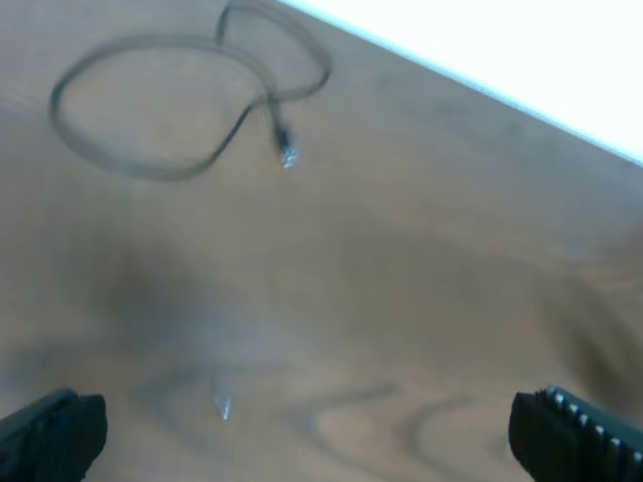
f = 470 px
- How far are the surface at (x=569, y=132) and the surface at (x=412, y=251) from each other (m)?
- 0.523 m
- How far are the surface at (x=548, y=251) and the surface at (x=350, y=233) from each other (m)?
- 0.303 m
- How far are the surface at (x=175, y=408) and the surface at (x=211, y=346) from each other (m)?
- 0.051 m
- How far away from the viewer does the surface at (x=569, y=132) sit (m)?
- 0.837 m
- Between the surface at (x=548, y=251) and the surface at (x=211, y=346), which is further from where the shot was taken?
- the surface at (x=548, y=251)
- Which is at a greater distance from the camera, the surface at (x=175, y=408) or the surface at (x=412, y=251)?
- the surface at (x=412, y=251)
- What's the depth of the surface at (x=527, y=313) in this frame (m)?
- 0.530 m
